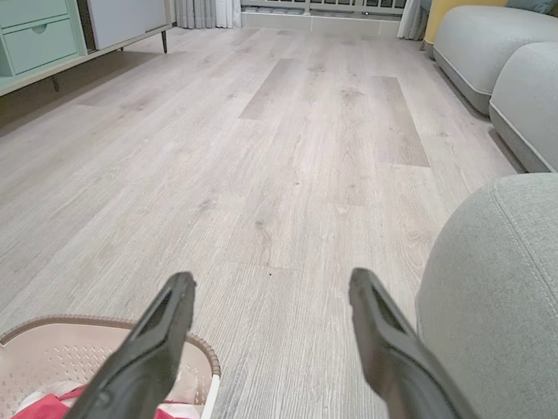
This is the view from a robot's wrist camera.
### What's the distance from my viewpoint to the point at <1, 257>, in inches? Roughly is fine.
34

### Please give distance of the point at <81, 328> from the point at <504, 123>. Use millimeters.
1522

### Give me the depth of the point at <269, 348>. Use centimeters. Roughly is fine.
68

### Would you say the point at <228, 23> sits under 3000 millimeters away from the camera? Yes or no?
No.

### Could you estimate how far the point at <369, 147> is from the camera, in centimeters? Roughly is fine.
146

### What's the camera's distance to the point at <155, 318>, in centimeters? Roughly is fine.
10

